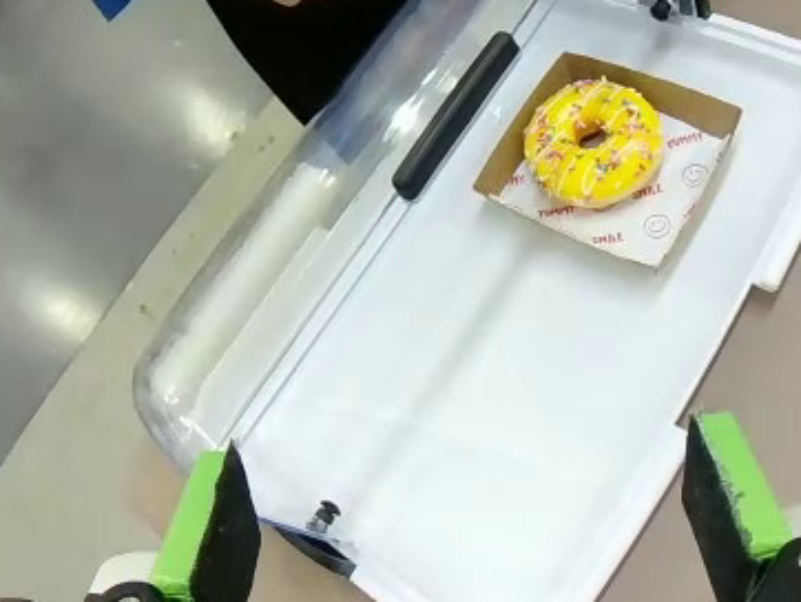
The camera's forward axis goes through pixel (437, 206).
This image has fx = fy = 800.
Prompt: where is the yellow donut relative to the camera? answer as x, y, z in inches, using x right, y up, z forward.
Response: [4.3, 1.6, 21.7]

